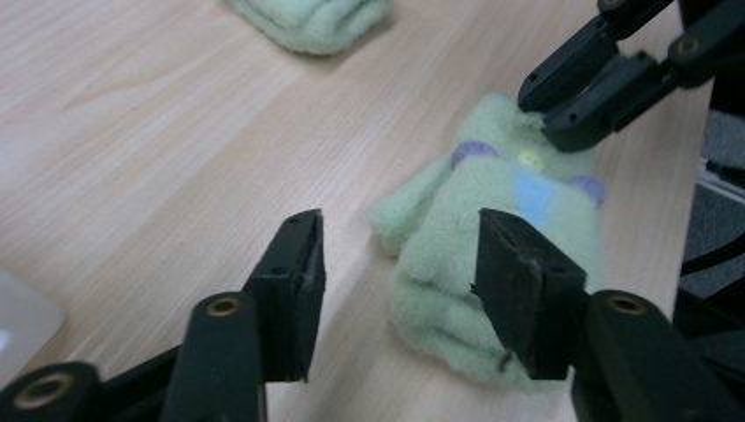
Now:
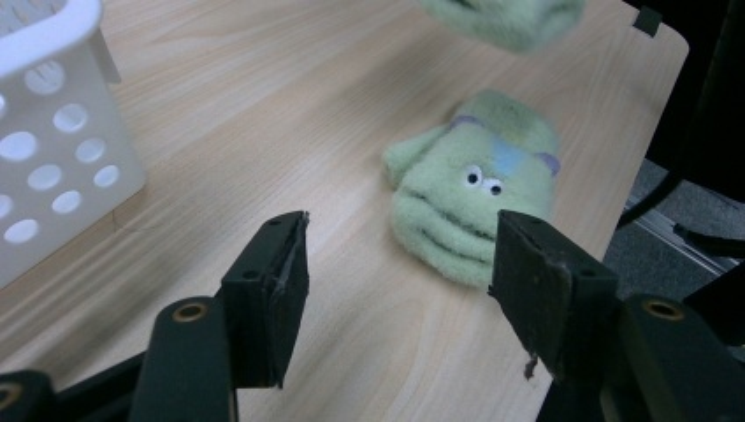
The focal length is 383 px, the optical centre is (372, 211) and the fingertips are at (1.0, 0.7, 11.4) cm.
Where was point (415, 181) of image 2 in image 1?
[416, 265]
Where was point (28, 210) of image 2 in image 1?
out of view
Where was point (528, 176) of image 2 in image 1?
[565, 221]
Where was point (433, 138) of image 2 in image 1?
[432, 182]
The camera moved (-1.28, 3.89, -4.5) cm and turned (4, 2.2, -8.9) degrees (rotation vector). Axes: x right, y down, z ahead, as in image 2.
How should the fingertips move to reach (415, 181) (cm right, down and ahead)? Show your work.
Match in image 1: (416, 265)
Lens distortion: small
Corrected for the turn = (416, 265) rotated by (-4, -2.2, 8.9) degrees = (391, 297)
Parallax in y = 297 − 181 = 116 px
Pixels from centre = 297 − 211 = 86 px
Depth = (focal length × move down − pixels from centre × move ahead) ÷ parallax = (383 × 3.89 − 86 × (-4.5)) ÷ 116 = (1489.87 − (-387)) ÷ 116 = 1876.87 ÷ 116 = 16.2 cm
Right of the camera = (x − centre x) × depth ÷ focal length = (415 − 372) × 16.2 ÷ 383 = 1.8 cm
Down from the camera = (y − centre y) × depth ÷ focal length = (181 − 211) × 16.2 ÷ 383 = -1.3 cm
From the fingertips = (right, down, depth) − fingertips = (1.8, -1.3, 16.2) − (1.0, 0.7, 11.4) = (0.8, -2.0, 4.8) cm
If I closed now, would that point be between the fingertips? no
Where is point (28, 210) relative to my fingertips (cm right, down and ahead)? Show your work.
Match in image 1: out of view, so can't triangulate
Depth by eye ≈ 12.0 cm
Right of the camera = (x − centre x) × depth ÷ focal length = (28 − 372) × 12.0 ÷ 383 = -10.8 cm
Down from the camera = (y − centre y) × depth ÷ focal length = (210 − 211) × 12.0 ÷ 383 = 0.0 cm
From the fingertips = (right, down, depth) − fingertips = (-10.8, 0.0, 12.0) − (1.0, 0.7, 11.4) = (-11.8, -0.7, 0.6) cm
If I closed now, would that point be between the fingertips? no
